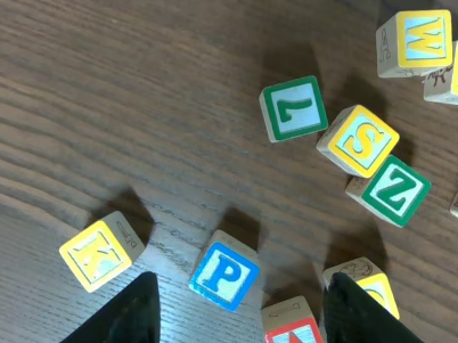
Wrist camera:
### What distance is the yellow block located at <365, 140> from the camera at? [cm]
20.0 centimeters

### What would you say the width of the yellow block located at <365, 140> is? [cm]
3.0 centimeters

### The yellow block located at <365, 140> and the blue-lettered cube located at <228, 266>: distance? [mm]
100 millimeters

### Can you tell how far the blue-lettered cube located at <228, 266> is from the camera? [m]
0.201 meters

